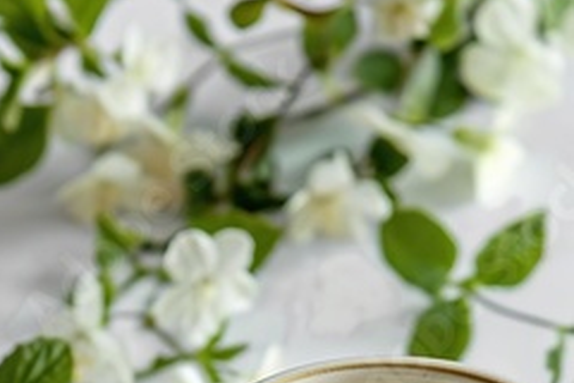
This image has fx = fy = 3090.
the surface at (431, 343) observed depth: 0.73 meters.
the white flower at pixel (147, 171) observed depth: 0.85 meters.
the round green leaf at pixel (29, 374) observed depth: 0.69 meters.
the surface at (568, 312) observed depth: 0.78 meters.
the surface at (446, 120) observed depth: 0.88 meters.
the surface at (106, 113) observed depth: 0.83 meters.
